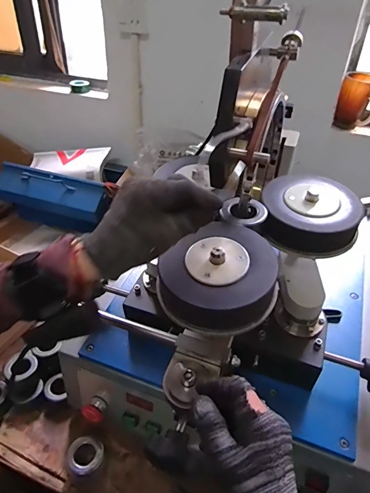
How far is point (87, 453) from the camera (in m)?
0.58
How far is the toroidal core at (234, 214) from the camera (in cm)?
46.1
